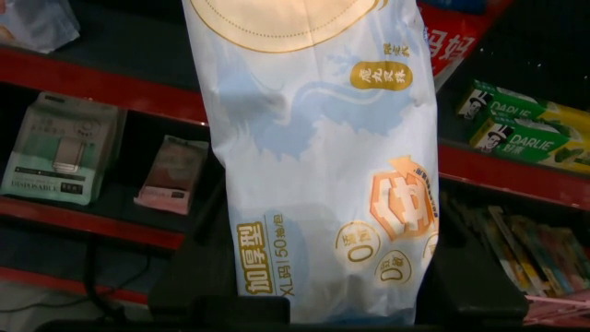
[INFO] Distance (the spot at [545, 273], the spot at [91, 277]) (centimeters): 127
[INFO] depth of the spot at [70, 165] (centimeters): 69
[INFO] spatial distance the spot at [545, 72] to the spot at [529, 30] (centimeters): 9
